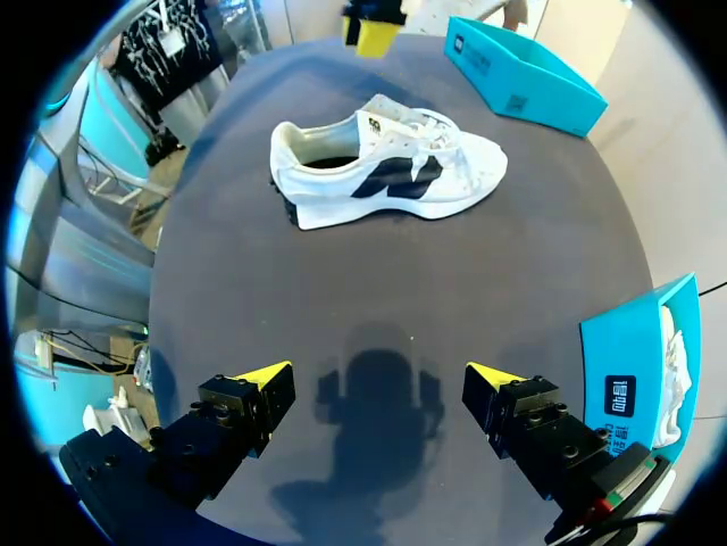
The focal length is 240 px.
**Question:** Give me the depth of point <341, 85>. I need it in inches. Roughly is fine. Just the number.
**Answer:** 15

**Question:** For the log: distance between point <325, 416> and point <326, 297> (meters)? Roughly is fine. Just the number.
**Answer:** 0.13

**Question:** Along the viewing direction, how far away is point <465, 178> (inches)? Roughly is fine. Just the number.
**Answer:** 10

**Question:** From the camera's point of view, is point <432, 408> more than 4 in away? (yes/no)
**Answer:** yes

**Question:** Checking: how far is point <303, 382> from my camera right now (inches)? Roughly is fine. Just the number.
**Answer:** 9

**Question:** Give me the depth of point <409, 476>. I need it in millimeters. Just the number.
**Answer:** 201

